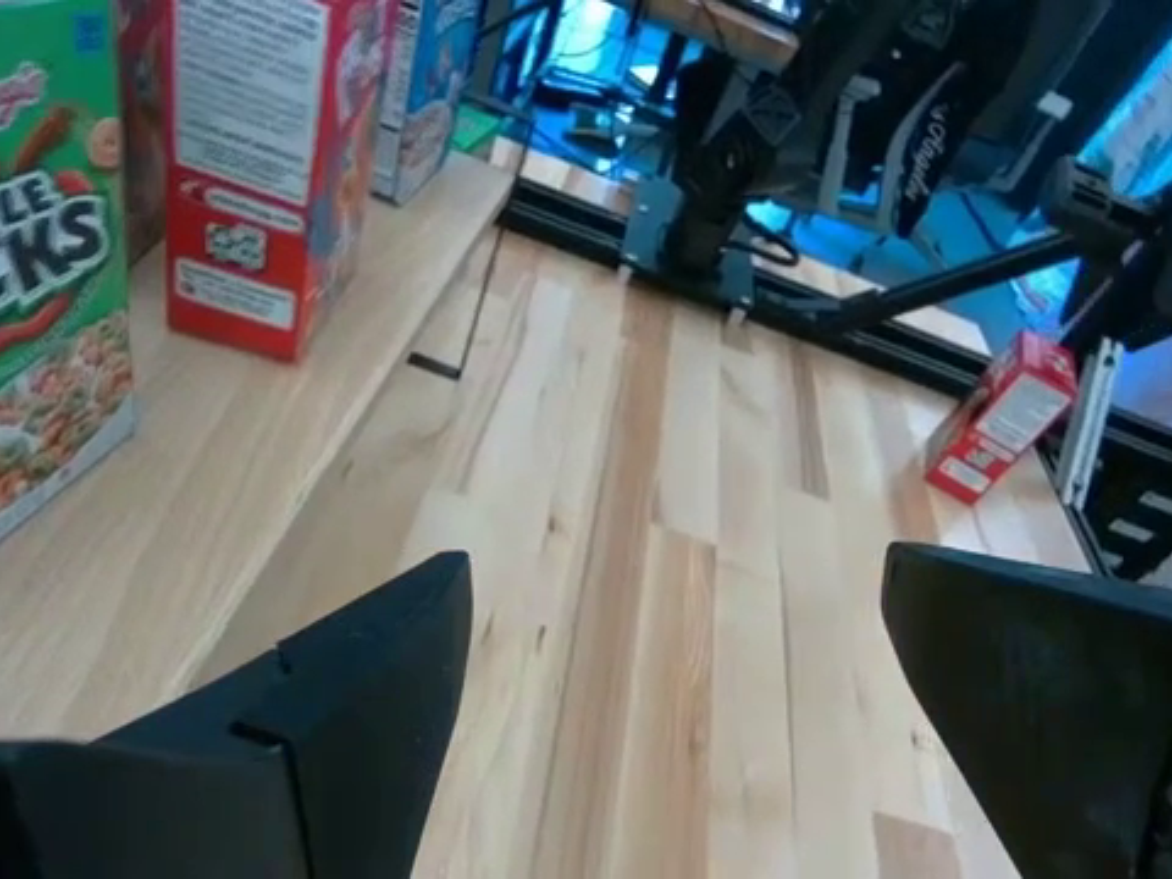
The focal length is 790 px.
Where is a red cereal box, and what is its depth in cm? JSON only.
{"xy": [1016, 404], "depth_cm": 55.1}
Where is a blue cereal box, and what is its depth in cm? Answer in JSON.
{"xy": [413, 108], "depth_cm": 34.1}
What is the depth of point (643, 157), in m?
2.94
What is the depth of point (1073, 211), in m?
0.49
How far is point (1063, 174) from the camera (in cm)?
50.4
